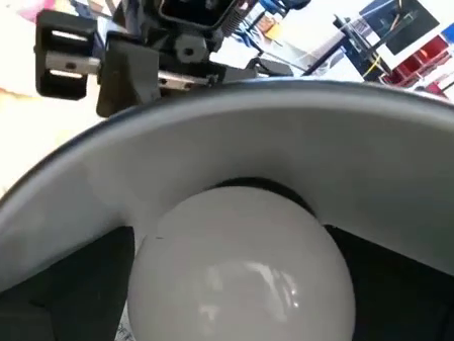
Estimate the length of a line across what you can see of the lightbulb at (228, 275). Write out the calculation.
Physical span ≈ 5.3 cm
Endpoints: (130, 275), (349, 275)
Span in pixels = 349 - 130 = 219 px
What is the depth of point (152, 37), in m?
0.205
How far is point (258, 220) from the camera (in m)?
0.077
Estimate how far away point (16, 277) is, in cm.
8.3
